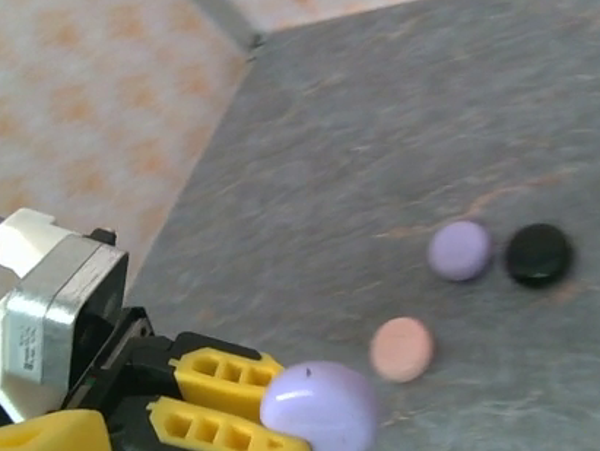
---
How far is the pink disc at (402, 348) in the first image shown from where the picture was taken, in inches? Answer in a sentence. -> It's roughly 16.6 in from the lens.
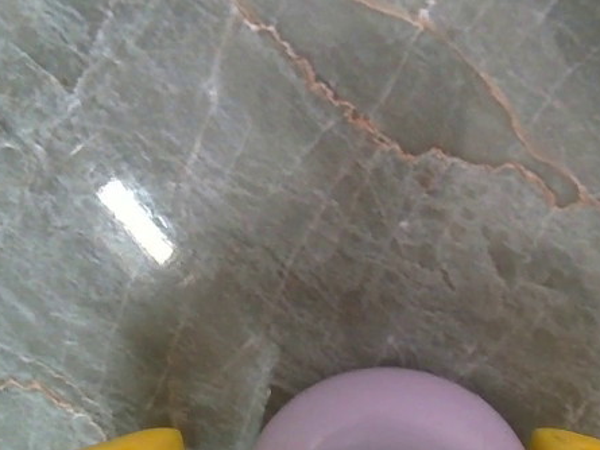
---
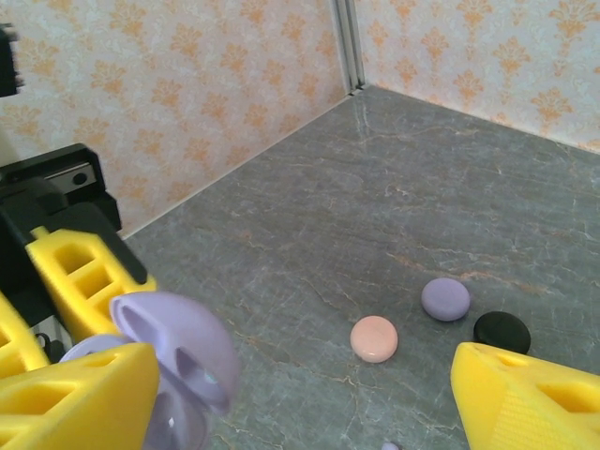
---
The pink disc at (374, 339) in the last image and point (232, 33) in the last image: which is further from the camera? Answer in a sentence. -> The farther one is point (232, 33) in the last image.
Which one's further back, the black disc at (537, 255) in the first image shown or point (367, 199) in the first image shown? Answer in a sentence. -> Point (367, 199) in the first image shown, it's more distant.
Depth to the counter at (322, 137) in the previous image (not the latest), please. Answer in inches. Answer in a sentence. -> Its depth is about 3.3 in.
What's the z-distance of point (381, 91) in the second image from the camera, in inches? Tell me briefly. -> About 3.2 in.
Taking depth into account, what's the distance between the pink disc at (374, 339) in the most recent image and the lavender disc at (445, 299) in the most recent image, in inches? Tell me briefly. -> Looks like 3.4 in.
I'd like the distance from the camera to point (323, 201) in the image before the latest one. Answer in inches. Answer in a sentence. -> It's about 3.4 in away.
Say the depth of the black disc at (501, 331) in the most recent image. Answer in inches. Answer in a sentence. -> I'd say 13.8 in.
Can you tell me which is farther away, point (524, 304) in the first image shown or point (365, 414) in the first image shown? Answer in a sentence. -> Point (524, 304) in the first image shown is further away.
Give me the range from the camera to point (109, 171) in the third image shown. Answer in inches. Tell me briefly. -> 25.7 in.
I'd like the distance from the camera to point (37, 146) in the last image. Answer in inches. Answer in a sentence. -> That's 22.5 in.
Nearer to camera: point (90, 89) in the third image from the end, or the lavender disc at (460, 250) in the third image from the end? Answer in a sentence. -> The lavender disc at (460, 250) in the third image from the end is the nearer one.
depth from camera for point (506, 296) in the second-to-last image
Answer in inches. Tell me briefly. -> Around 3.3 in.
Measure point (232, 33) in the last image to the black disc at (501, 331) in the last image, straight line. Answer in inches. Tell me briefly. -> Around 25.1 in, point to point.
